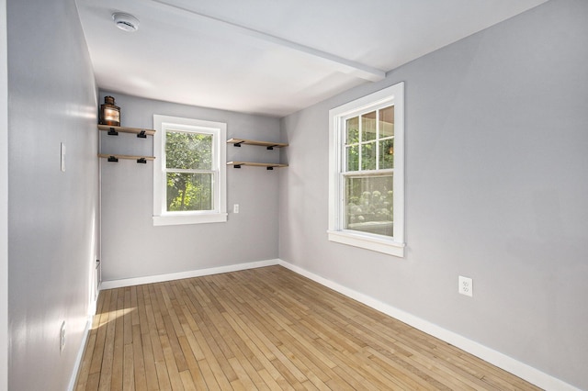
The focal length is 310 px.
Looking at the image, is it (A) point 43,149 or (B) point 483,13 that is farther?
(B) point 483,13

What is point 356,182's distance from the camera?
3.76 metres

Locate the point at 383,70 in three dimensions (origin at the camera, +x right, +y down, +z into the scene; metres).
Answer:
(0.90, -1.27, 3.13)

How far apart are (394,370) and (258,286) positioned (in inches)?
84.9

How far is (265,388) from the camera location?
2.02 m

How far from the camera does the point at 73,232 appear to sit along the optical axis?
1.97 m

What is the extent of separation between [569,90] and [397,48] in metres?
1.26

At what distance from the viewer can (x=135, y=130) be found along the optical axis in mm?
3809

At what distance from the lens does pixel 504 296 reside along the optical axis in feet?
7.38

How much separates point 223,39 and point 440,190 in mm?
2205

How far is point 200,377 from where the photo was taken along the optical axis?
6.98ft

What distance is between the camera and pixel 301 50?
2.62 meters

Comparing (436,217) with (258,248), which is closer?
(436,217)

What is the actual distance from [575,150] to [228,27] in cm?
243

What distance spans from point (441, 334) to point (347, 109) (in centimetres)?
253

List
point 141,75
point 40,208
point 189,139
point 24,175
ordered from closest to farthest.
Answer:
point 24,175
point 40,208
point 141,75
point 189,139

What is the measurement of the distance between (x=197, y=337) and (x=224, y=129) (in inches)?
117

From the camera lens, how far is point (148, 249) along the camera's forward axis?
13.5ft

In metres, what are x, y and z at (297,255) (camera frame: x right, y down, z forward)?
(0.05, 0.91, 4.71)

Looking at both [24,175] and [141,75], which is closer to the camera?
[24,175]

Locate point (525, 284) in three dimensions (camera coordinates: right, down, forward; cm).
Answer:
(160, 61, 214)

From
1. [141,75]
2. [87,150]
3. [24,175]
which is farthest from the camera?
[141,75]

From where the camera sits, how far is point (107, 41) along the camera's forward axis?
257cm
